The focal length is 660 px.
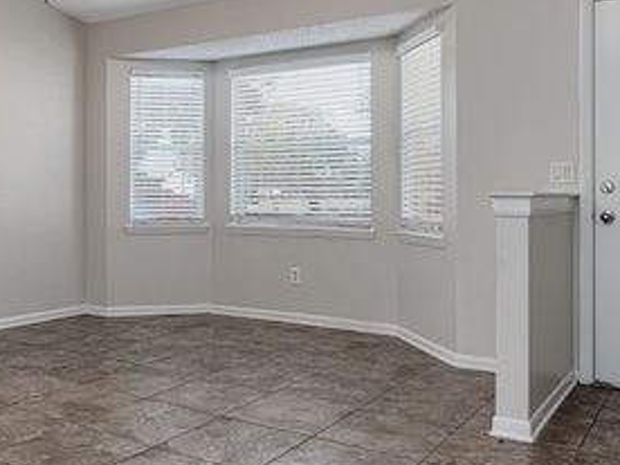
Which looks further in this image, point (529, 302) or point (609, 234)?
point (609, 234)

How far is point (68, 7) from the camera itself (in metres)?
5.28

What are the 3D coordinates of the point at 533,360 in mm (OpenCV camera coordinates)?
(952, 547, 3105)

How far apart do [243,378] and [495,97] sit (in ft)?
7.21

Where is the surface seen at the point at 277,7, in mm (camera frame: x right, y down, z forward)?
(-254, -1655, 4770)

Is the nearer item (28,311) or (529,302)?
(529,302)

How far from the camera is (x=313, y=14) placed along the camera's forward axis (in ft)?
15.2

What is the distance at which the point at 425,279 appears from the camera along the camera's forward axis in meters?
4.66

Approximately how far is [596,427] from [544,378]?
0.28 meters

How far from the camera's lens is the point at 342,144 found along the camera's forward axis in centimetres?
531

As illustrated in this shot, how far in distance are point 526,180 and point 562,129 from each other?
341 mm

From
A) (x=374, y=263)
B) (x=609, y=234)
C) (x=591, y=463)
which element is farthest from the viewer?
(x=374, y=263)

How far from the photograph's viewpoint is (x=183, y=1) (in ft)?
16.6

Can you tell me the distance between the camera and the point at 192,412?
3.27 metres

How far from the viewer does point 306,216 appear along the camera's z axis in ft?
18.1

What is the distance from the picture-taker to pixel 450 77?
4.20 m

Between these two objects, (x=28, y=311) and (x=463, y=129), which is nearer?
(x=463, y=129)

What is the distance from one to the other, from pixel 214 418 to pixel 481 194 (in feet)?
6.72

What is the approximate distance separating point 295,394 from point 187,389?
0.58 m

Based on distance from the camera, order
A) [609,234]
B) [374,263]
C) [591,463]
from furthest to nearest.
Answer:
[374,263] → [609,234] → [591,463]

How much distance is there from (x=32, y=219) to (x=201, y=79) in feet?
6.20

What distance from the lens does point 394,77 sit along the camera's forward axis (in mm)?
5067

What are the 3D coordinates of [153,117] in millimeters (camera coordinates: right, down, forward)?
(-1396, -1020, 5684)
